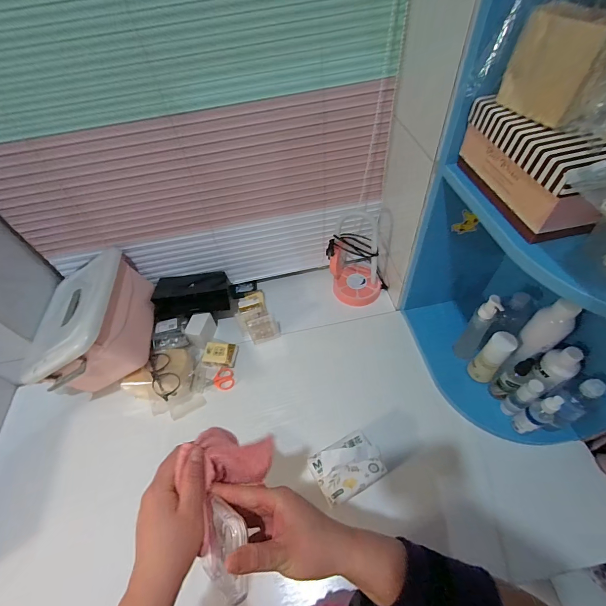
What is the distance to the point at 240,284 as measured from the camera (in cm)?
92.5

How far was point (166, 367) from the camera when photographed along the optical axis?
0.701m

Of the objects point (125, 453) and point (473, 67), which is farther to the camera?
point (125, 453)

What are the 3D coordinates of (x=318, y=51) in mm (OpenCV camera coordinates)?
(25, -424, 538)

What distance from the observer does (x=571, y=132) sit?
1.154 feet

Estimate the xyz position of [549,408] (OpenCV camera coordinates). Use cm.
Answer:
(41.6, 17.7, 53.7)

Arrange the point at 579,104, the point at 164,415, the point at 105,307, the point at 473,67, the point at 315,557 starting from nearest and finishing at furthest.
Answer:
the point at 315,557
the point at 579,104
the point at 473,67
the point at 105,307
the point at 164,415

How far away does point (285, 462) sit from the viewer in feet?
2.059

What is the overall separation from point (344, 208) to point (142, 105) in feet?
1.510

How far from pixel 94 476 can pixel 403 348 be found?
28.70 inches

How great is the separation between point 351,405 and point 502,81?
1.948 ft

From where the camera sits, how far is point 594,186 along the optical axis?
326 mm

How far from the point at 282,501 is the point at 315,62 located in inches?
25.83

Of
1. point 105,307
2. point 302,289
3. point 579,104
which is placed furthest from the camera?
point 302,289

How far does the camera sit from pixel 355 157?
26.41 inches

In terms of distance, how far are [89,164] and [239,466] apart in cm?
62.7

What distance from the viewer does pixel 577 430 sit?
23.60 inches

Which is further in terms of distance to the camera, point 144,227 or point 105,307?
point 144,227

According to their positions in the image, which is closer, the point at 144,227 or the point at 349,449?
the point at 349,449

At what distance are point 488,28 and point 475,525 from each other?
2.402ft

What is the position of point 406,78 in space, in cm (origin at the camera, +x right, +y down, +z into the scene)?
(18.5, -40.1, 56.9)

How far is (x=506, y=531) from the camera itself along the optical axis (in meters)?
0.540

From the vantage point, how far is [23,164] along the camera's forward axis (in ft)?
1.943
